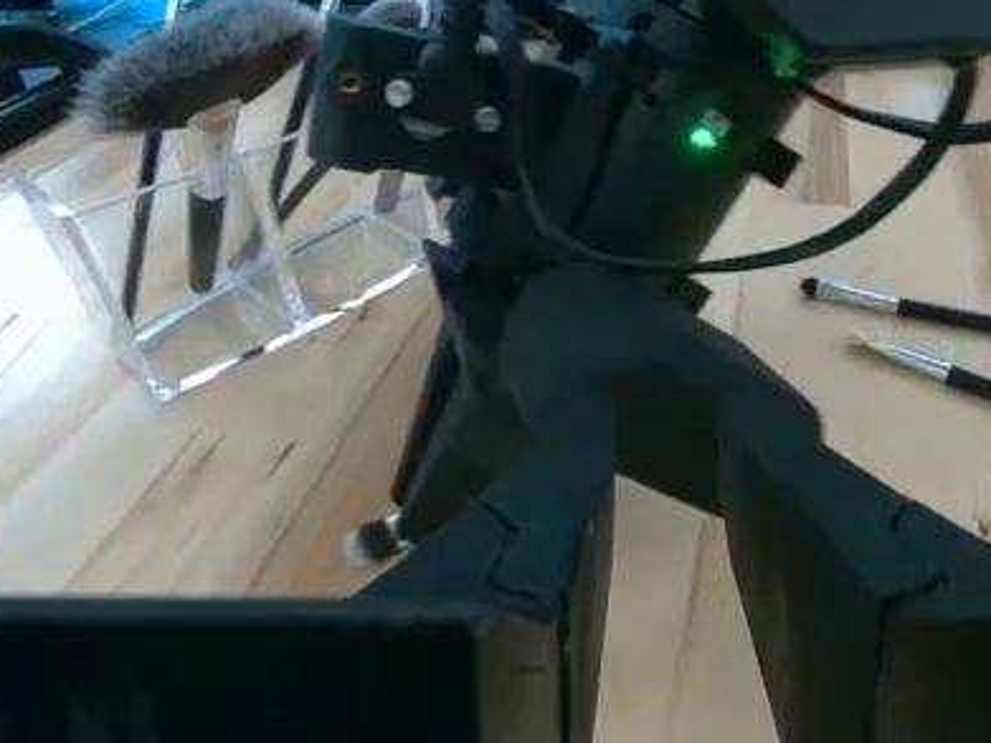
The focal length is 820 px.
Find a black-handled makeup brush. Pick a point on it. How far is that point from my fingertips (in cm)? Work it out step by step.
Where the fingertips would meet: pixel (672, 439), depth ≈ 11.0 cm
Black-handled makeup brush: pixel (176, 82), depth ≈ 23.8 cm
Forward = object depth − fingertip depth = 23.8 − 11.0 = 12.8 cm
Right of the fingertips ≈ -13.3 cm
Down from the fingertips ≈ -8.1 cm
Total distance = √(forward² + right² + down²) = √(12.8² + (-13.3)² + (-8.1)²) = 20.2 cm
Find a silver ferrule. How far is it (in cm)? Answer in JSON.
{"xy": [830, 290], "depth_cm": 32.5}
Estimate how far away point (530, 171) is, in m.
0.17
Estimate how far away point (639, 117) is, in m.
0.16
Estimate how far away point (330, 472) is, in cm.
26.8
